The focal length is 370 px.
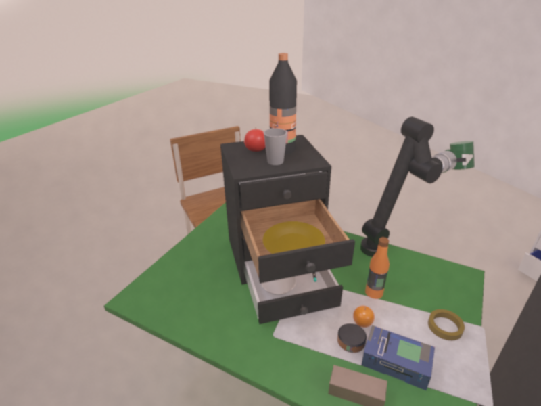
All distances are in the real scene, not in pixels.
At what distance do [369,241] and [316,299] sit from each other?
1.298 feet

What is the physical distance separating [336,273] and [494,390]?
31.84 inches

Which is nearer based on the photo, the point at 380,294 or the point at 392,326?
the point at 392,326

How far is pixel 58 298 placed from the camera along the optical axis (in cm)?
219.3

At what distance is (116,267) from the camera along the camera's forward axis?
241.8 cm

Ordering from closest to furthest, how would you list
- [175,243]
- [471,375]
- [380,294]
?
[471,375]
[380,294]
[175,243]

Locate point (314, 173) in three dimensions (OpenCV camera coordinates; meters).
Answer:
(0.138, -0.092, 1.148)

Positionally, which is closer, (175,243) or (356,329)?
(356,329)

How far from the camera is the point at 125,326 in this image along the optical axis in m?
2.015

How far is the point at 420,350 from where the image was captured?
1015 mm

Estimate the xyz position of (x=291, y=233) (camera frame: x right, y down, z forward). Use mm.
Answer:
(67, 98, 1200)

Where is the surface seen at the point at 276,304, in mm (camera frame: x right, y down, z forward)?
(18, 310, 1127)

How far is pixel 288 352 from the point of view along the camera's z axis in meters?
1.089

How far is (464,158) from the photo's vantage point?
4.331 ft

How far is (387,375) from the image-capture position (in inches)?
40.14

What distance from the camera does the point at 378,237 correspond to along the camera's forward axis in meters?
1.389

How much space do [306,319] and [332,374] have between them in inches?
9.14

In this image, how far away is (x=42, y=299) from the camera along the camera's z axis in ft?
7.185

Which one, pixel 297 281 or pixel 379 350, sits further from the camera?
pixel 297 281

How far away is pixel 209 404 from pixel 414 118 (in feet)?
4.822

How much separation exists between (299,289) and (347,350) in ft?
0.893

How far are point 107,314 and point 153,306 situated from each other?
1.033 metres

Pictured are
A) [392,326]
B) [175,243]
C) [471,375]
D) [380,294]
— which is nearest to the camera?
[471,375]
